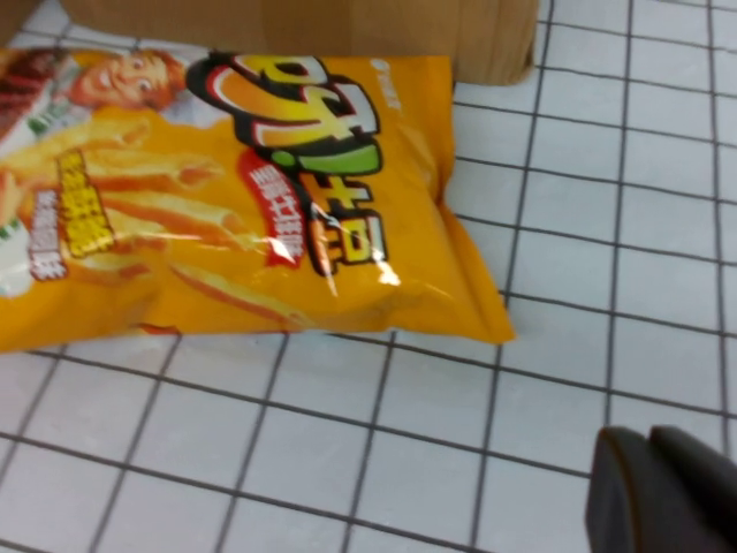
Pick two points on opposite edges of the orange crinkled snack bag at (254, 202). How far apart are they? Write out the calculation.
Actual size ≈ 12.2 cm
Edge pixels: (252, 57), (256, 331)
Apparent size = √((256 - 252)² + (331 - 57)²) = 274 px
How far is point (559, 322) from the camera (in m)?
0.321
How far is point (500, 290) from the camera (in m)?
0.330
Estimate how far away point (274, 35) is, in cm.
39.2
